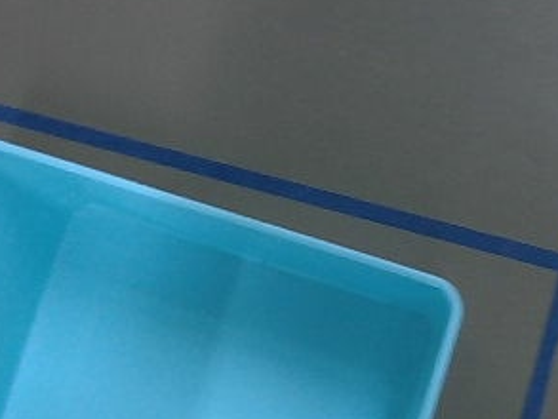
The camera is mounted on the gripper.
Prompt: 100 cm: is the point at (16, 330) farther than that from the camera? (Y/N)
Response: N

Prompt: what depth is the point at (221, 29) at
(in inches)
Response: 20.8

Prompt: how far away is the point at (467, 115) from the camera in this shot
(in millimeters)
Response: 492

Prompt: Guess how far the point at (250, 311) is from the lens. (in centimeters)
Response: 49.2

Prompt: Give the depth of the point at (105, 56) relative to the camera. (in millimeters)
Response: 539

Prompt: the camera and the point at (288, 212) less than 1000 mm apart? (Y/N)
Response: Y

